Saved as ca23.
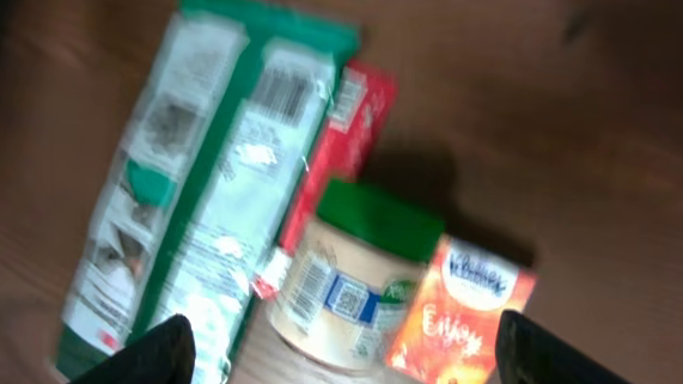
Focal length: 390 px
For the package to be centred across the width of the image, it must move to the left.
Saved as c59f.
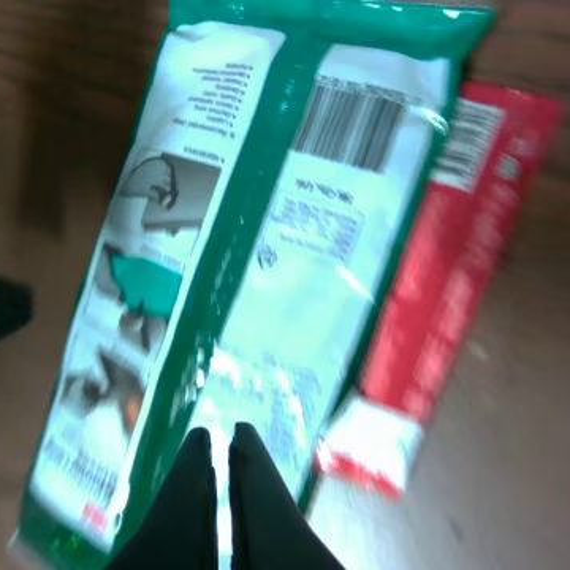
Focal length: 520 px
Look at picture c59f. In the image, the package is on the right.
